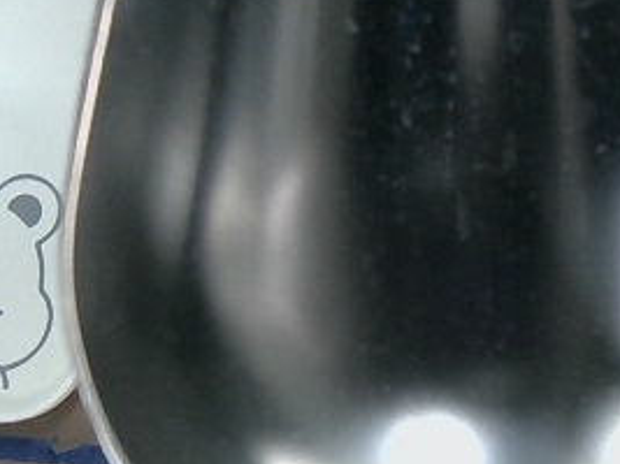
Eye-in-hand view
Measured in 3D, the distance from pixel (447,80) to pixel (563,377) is 49 mm.
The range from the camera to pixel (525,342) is 157 mm.
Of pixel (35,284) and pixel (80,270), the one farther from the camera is pixel (35,284).
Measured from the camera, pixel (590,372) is 154 mm away.
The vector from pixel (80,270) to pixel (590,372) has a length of 76 mm.
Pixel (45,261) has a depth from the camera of 449 mm.
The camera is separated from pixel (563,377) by 154 mm.
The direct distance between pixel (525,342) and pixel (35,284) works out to 322 mm.
